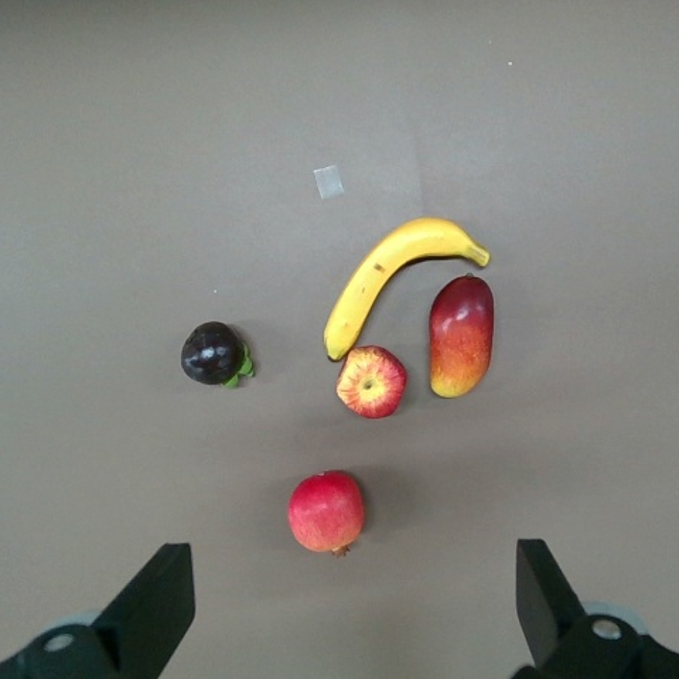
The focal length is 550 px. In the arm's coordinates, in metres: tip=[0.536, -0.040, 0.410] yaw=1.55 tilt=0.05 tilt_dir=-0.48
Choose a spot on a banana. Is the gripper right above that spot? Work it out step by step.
Banana: at (427, 236)
Going straight down, the gripper lands at: (390, 360)
Gap right in the image ≈ 0.038 m
Gap up in the image ≈ 0.118 m
Image right, in the arm's axes = (cos(yaw), sin(yaw)) = (cos(1.55), sin(1.55)) = (0.021, 1.000)
Image up, in the arm's axes = (-sin(yaw), cos(yaw)) = (-1.000, 0.021)
Move = gap right × image right + gap up × image up = 0.038 × (0.021, 1.000) + 0.118 × (-1.000, 0.021) = (-0.117, 0.040) m
New position = tip + move = (0.536, -0.040) + (-0.117, 0.040) = (0.419, 0.000) m
Distance to move = √((-0.117)² + 0.040²) = 0.124 m
Lined up (within 0.02 m)? 0.124 ≥ 0.02, so no
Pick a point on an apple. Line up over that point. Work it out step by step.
Apple: at (371, 381)
Going straight down, the gripper lands at: (390, 360)
Gap right in the image ≈ -0.019 m
Gap up in the image ≈ -0.018 m
Image right, in the arm's axes = (cos(yaw), sin(yaw)) = (cos(1.55), sin(1.55)) = (0.021, 1.000)
Image up, in the arm's axes = (-sin(yaw), cos(yaw)) = (-1.000, 0.021)
Move = gap right × image right + gap up × image up = -0.019 × (0.021, 1.000) + (-0.018) × (-1.000, 0.021) = (0.018, -0.019) m
New position = tip + move = (0.536, -0.040) + (0.018, -0.019) = (0.554, -0.059) m
Distance to move = √(0.018² + (-0.019)²) = 0.026 m
Lined up already (within 0.02 m)? 0.026 ≥ 0.02, so no
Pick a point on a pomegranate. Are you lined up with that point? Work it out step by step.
Pomegranate: at (324, 502)
Going straight down, the gripper lands at: (390, 360)
Gap right in the image ≈ -0.068 m
Gap up in the image ≈ -0.138 m
Image right, in the arm's axes = (cos(yaw), sin(yaw)) = (cos(1.55), sin(1.55)) = (0.021, 1.000)
Image up, in the arm's axes = (-sin(yaw), cos(yaw)) = (-1.000, 0.021)
Move = gap right × image right + gap up × image up = -0.068 × (0.021, 1.000) + (-0.138) × (-1.000, 0.021) = (0.137, -0.071) m
New position = tip + move = (0.536, -0.040) + (0.137, -0.071) = (0.673, -0.111) m
Distance to move = √(0.137² + (-0.071)²) = 0.154 m
Lined up (within 0.02 m)? 0.154 ≥ 0.02, so no
